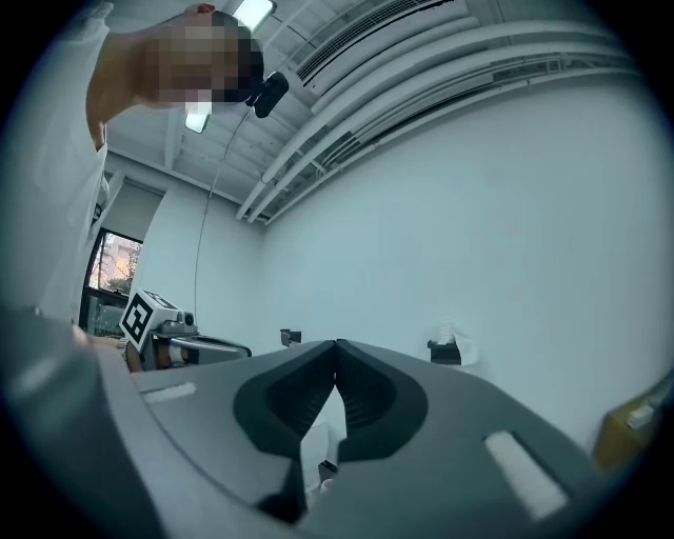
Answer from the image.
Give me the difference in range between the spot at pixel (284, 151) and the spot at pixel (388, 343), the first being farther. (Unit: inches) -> around 16.1 inches
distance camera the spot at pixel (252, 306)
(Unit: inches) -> around 80.9 inches
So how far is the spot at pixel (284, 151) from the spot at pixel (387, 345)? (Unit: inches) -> around 66.4 inches
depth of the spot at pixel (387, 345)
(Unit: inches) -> around 31.0 inches
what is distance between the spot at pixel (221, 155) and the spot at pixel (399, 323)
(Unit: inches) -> around 98.9 inches
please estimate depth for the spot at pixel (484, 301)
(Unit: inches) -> around 21.2 inches
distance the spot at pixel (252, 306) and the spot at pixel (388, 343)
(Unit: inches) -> around 76.9 inches
